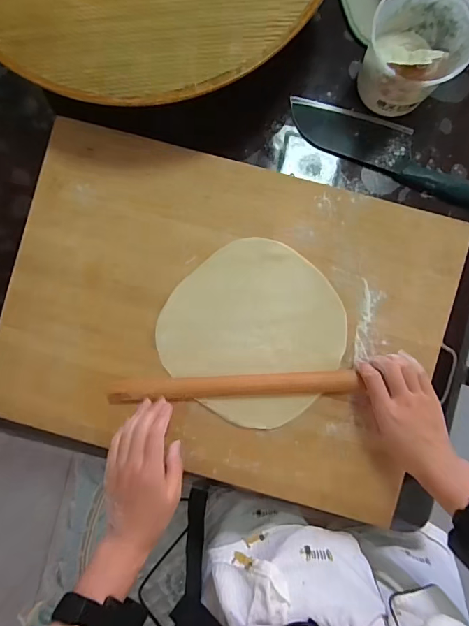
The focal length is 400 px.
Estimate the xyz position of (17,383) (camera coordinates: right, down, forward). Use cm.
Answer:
(-28.6, 9.3, 52.5)

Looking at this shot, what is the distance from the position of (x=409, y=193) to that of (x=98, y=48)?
0.422 meters

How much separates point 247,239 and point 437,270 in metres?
0.249

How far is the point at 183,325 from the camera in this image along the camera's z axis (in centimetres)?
52.3

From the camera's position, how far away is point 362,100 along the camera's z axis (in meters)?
0.531

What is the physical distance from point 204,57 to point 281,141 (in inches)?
6.28

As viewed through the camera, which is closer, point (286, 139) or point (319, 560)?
point (319, 560)

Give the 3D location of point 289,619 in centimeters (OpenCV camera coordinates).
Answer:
(5.2, 29.1, 38.6)

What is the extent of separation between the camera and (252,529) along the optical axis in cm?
54.2

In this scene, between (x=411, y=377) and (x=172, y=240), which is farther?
(x=172, y=240)

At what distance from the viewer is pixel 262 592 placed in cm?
40.5

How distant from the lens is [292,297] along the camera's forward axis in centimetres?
50.4

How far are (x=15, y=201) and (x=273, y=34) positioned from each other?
403mm

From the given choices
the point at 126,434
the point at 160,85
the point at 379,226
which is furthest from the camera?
the point at 379,226

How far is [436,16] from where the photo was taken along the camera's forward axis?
1.516ft

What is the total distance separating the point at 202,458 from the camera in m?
0.523

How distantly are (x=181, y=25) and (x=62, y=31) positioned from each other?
0.415ft

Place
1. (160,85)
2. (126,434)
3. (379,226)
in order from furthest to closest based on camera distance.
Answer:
(379,226) > (126,434) > (160,85)

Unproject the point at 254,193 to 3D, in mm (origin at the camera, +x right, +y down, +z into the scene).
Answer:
(25, -155, 506)

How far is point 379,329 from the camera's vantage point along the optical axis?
51.8 cm

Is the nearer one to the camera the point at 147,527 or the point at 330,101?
the point at 147,527

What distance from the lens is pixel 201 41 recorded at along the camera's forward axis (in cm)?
40.8

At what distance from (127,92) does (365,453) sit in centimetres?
51.8
